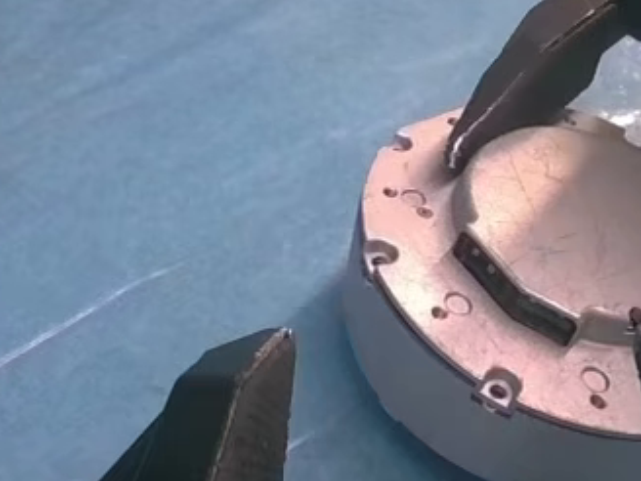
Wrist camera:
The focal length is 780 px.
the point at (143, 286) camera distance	19 centimetres
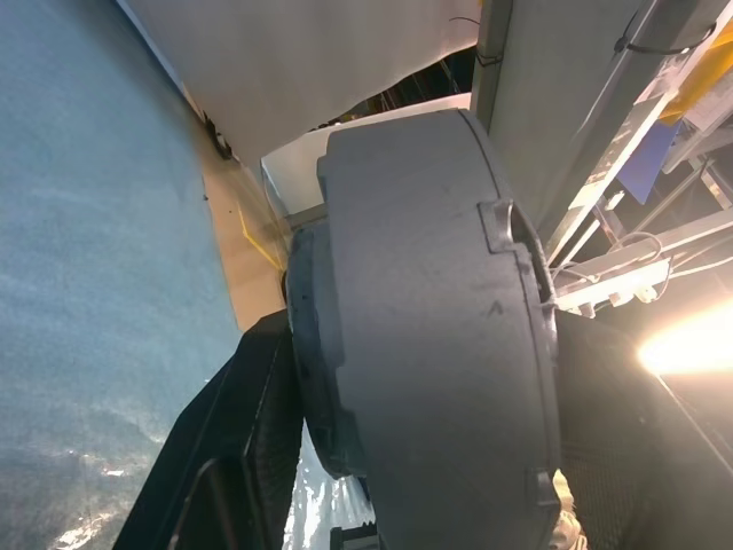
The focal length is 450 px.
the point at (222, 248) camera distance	48 centimetres
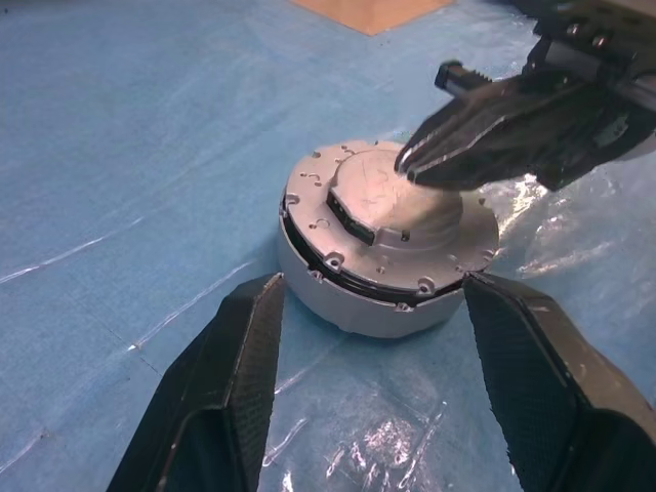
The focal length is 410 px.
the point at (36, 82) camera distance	26 centimetres
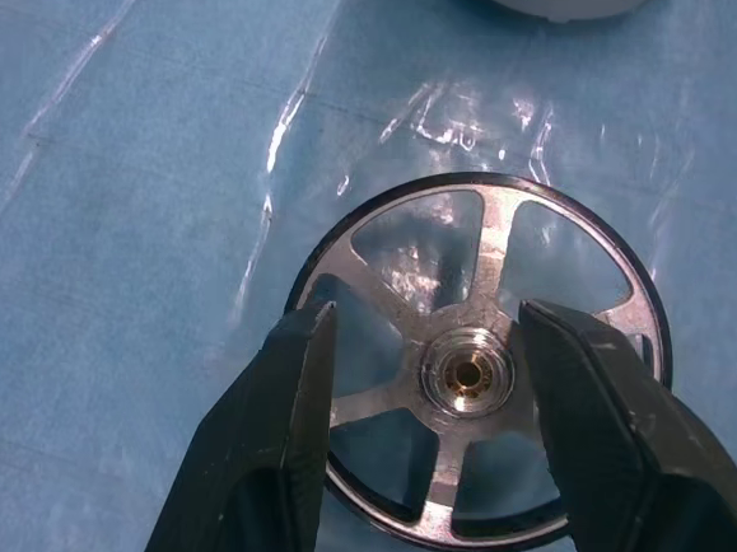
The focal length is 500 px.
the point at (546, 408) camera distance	8 centimetres
